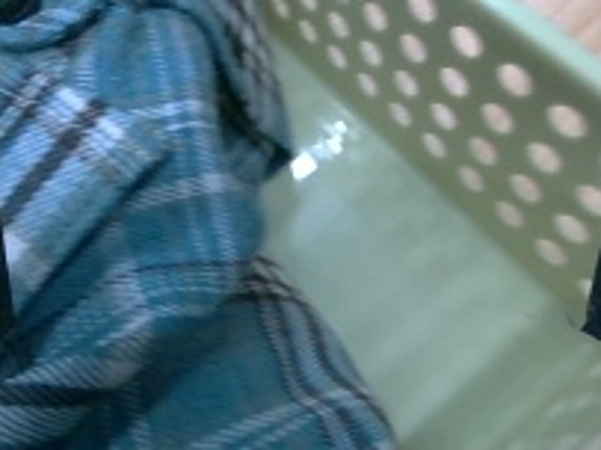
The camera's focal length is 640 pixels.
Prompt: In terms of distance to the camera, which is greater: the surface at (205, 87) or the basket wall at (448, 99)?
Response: The basket wall at (448, 99).

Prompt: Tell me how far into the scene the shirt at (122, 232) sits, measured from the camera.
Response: 12.2 centimeters.

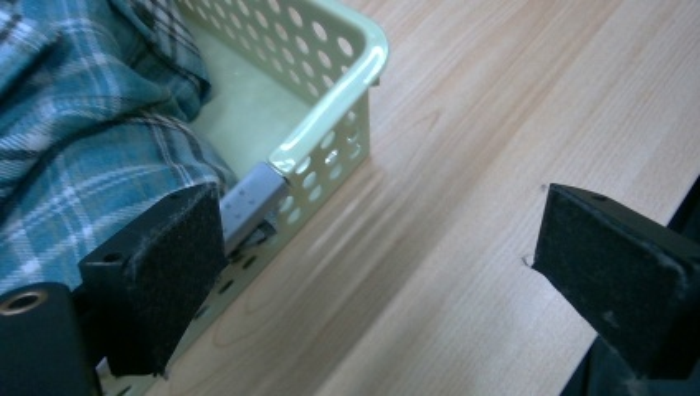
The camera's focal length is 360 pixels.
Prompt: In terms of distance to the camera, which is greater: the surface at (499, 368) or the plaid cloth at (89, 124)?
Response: The surface at (499, 368).

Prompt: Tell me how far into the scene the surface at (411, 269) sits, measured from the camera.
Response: 18.0 centimeters.

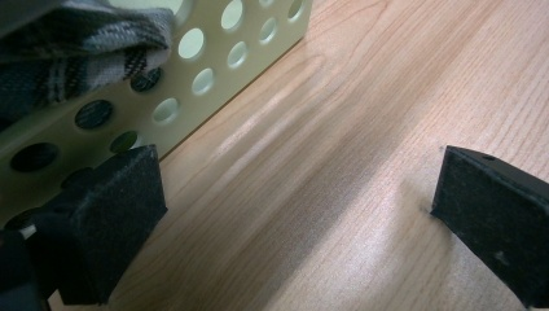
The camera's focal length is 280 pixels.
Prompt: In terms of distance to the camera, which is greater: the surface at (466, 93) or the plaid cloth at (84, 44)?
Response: The surface at (466, 93).

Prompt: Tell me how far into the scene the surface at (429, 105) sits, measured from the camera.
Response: 11.3 centimeters.

